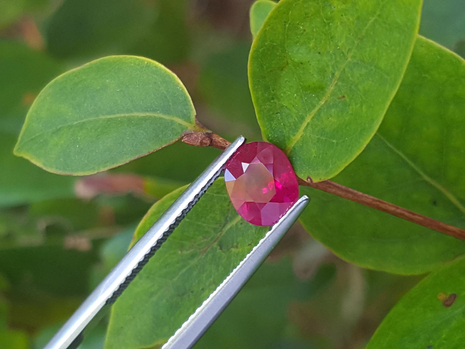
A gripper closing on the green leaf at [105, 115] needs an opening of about 1.0 cm.
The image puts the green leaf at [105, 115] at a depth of 5.7 cm.
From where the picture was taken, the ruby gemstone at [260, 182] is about 5.4 cm away.
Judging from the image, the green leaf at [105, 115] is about 1.6 cm long.
